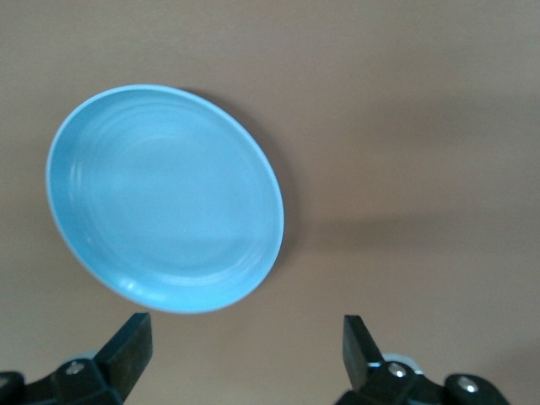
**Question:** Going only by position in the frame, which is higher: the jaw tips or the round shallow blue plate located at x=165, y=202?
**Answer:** The round shallow blue plate located at x=165, y=202.

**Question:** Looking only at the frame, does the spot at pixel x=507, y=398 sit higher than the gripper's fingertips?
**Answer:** No.

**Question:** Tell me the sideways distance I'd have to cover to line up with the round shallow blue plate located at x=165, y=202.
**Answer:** Left: 80 millimeters.

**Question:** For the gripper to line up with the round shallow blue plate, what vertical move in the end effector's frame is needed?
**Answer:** Up: 47 millimeters.

